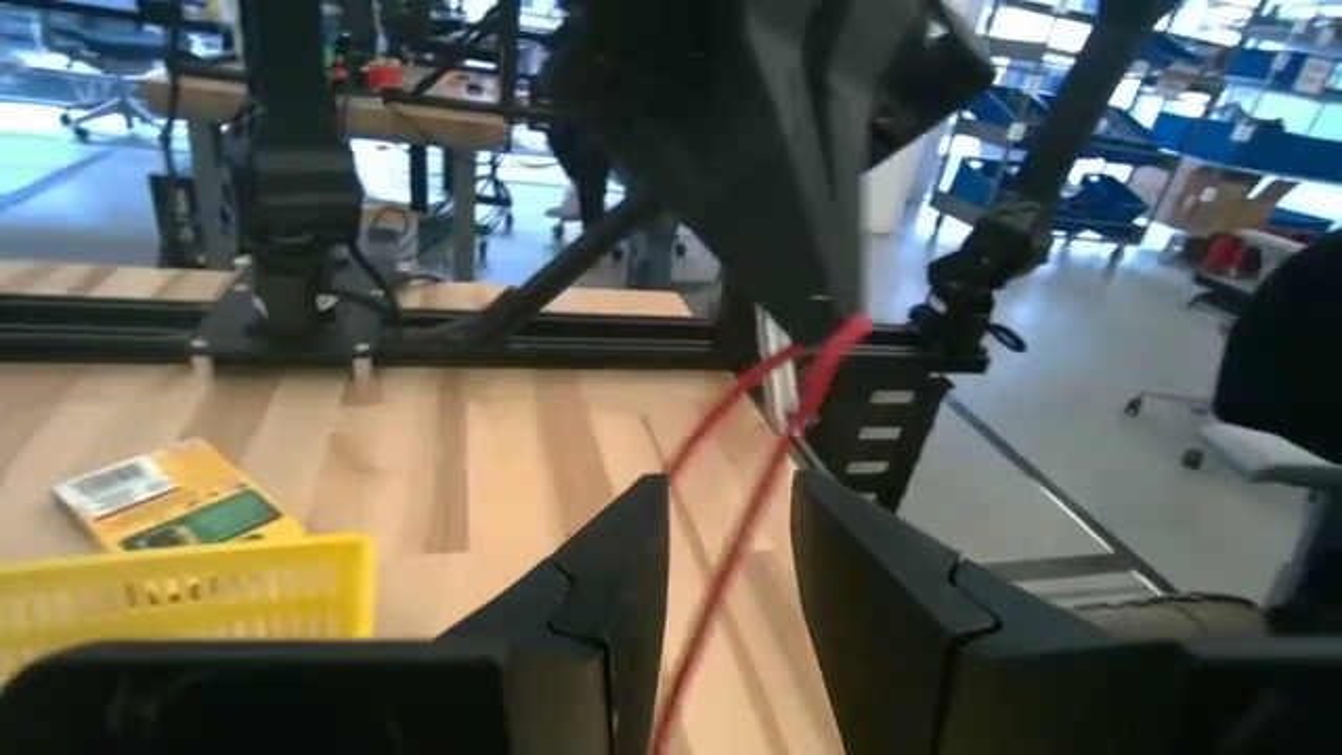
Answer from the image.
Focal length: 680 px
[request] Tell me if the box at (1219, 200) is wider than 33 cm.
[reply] Yes
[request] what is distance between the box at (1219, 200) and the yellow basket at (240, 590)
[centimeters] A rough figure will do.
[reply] About 599 cm
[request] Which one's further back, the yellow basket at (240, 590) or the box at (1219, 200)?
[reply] The box
